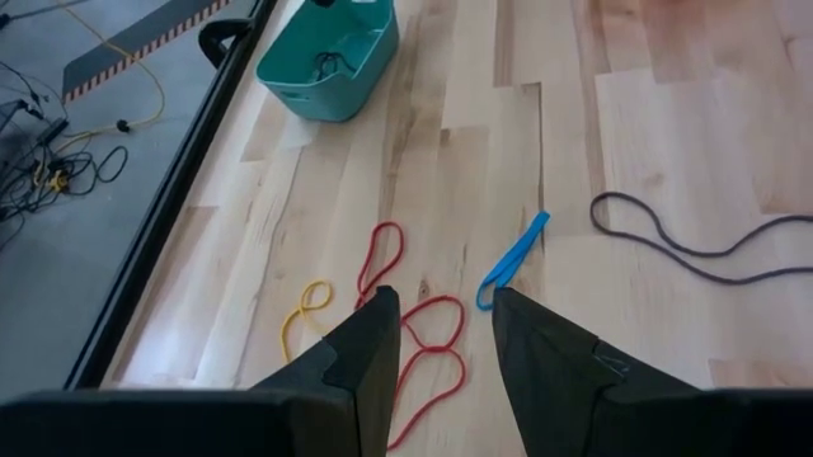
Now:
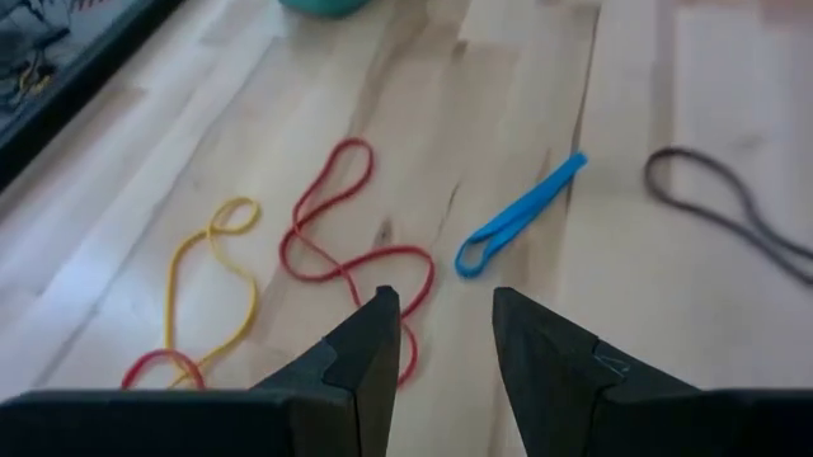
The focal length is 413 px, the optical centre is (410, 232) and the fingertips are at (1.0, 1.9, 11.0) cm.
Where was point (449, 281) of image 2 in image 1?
[474, 316]
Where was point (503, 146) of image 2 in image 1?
[492, 210]
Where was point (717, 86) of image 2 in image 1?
[629, 140]
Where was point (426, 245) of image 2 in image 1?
[454, 293]
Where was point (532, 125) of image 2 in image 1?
[509, 190]
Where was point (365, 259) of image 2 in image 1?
[415, 311]
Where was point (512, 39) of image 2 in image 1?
[482, 121]
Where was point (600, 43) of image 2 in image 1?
[545, 115]
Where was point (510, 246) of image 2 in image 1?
[510, 284]
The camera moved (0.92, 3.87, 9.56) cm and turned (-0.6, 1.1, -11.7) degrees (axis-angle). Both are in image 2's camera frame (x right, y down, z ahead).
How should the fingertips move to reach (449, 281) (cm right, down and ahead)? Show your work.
In image 1: (474, 316)
Lens distortion: small
With the camera's turn undone = (474, 316) rotated by (0.6, -1.1, 11.7) degrees = (448, 322)
Shift in y = 322 - 281 = 41 px
Pixels from centre = 322 - 232 = 90 px
Depth = (focal length · move down - pixels from centre · move ahead) / shift = (413 · 3.87 - 90 · 9.56) / 41 = (1598.31 - 860.4) / 41 = 737.91 / 41 = 18.0 cm
Right of the camera = (x - centre x) · depth / focal length = (449 - 410) · 18.0 / 413 = 1.7 cm
Down from the camera = (y - centre y) · depth / focal length = (281 - 232) · 18.0 / 413 = 2.1 cm
From the fingertips = (right, down, depth) - fingertips = (1.7, 2.1, 18.0) - (1.0, 1.9, 11.0) = (0.7, 0.2, 7.0) cm
Between the fingers? no
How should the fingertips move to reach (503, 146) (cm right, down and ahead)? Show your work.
In image 1: (492, 210)
Lens distortion: small
With the camera's turn undone = (492, 210) rotated by (0.6, -1.1, 11.7) degrees = (487, 222)
Shift in y = 222 - 146 = 76 px
Pixels from centre = 222 - 232 = -10 px
Depth = (focal length · move down - pixels from centre · move ahead) / shift = (413 · 3.87 - (-10) · 9.56) / 76 = (1598.31 - (-95.6)) / 76 = 1693.91 / 76 = 22.3 cm
Right of the camera = (x - centre x) · depth / focal length = (503 - 410) · 22.3 / 413 = 5.0 cm
Down from the camera = (y - centre y) · depth / focal length = (146 - 232) · 22.3 / 413 = -4.6 cm
From the fingertips = (right, down, depth) - fingertips = (5.0, -4.6, 22.3) - (1.0, 1.9, 11.0) = (4.0, -6.5, 11.3) cm
Between the fingers? no
